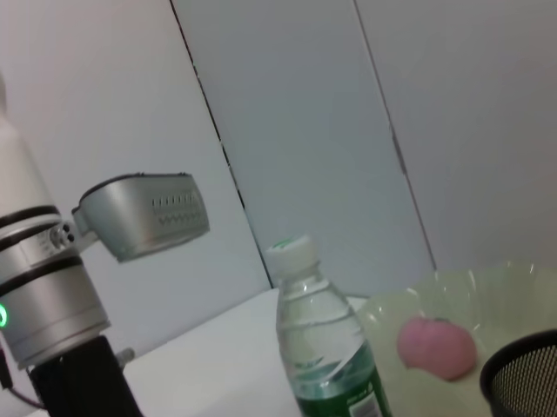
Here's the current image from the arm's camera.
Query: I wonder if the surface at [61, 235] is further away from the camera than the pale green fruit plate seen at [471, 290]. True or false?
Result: False.
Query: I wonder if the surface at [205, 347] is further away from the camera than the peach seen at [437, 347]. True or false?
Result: True.
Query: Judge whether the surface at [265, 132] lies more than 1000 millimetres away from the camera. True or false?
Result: False.
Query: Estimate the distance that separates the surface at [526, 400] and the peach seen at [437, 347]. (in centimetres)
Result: 18.4 centimetres.
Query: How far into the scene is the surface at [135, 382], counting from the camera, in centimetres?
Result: 72.3 centimetres.
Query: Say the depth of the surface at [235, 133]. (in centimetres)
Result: 87.4 centimetres.
